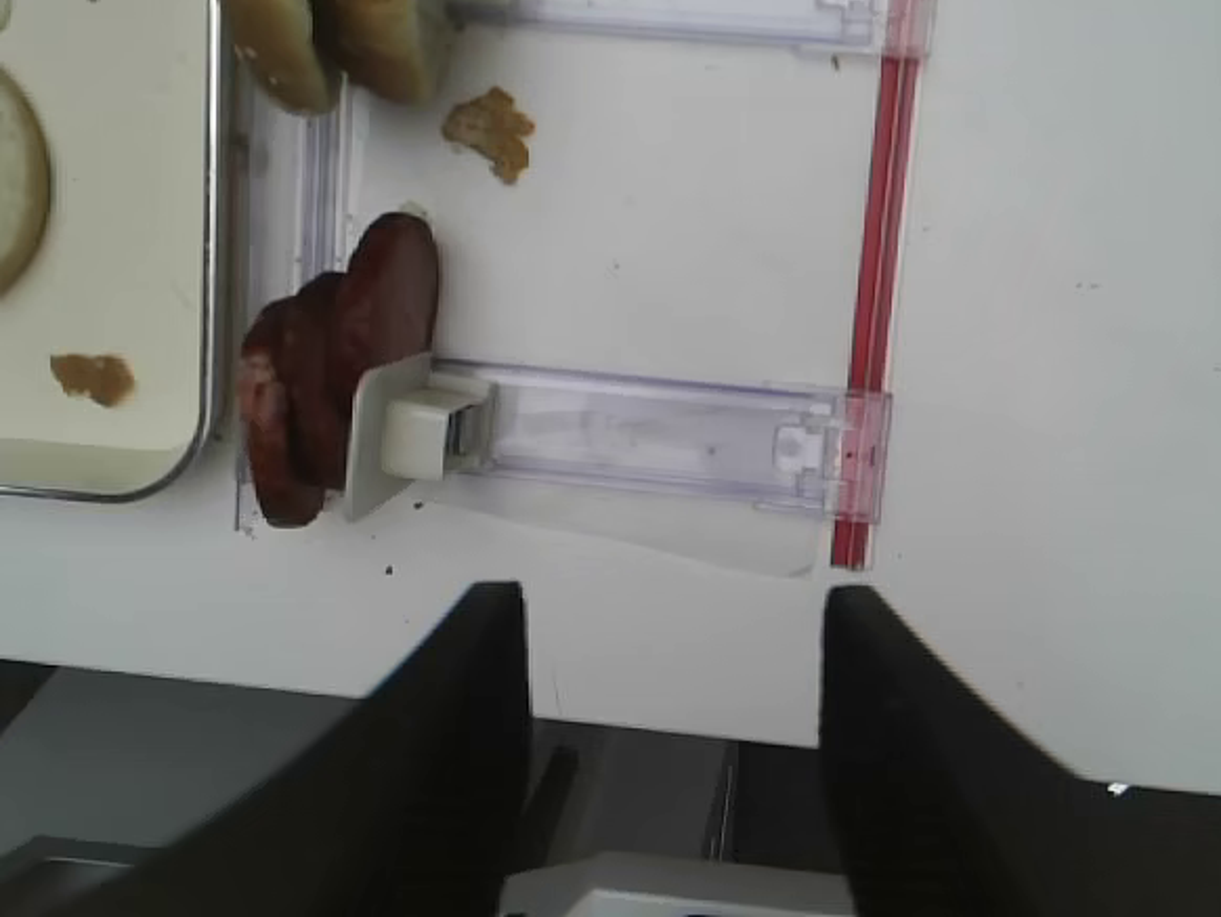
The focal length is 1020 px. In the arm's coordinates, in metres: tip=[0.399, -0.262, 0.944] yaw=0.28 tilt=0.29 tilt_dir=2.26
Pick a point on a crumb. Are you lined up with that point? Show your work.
Crumb: pixel (487, 124)
Spot straight below the gripper: (743, 423)
Offset right in the picture ≈ -0.074 m
Offset up in the picture ≈ 0.086 m
Picture right, in the arm's axes = (cos(yaw), sin(yaw)) = (cos(0.28), sin(0.28)) = (0.961, 0.276)
Picture up, in the arm's axes = (-sin(yaw), cos(yaw)) = (-0.276, 0.961)
Move = offset right * picture right + offset up * picture up = -0.074 * (0.961, 0.276) + 0.086 * (-0.276, 0.961) = (-0.095, 0.062) m
Target = tip + move = (0.399, -0.262) + (-0.095, 0.062) = (0.304, -0.200) m
Length of the move = sqrt((-0.095)^2 + 0.062^2) = 0.113 m
Lined up (within 0.02 m)? 0.113 >= 0.02, so no
